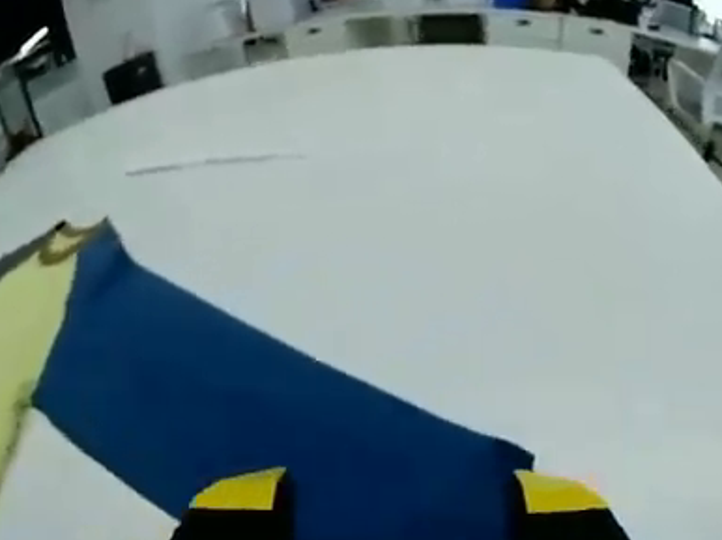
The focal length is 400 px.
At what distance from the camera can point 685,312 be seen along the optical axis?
0.572 feet

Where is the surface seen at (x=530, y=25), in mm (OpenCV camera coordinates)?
(840, -1313, 1657)

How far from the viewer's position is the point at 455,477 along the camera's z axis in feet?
0.460

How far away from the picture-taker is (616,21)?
1520 millimetres

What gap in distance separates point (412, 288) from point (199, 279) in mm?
153

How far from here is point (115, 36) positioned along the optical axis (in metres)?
2.255

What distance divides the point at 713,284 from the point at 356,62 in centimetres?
76.2

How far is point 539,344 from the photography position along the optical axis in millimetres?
182

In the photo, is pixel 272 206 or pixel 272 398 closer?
pixel 272 398

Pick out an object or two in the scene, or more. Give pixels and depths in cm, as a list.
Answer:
- white table (554, 227): 25.0 cm
- blue sleeve (275, 423): 17.3 cm

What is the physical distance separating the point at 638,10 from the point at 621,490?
250.3cm

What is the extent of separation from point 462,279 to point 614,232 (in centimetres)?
12.2

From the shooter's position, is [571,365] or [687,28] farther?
[687,28]

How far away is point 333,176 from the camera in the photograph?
0.351 metres

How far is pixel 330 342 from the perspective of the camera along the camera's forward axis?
0.207 metres

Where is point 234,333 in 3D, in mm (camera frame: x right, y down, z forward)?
(-74, 36, 222)

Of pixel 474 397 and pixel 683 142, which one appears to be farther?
pixel 683 142

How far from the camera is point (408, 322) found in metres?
0.208
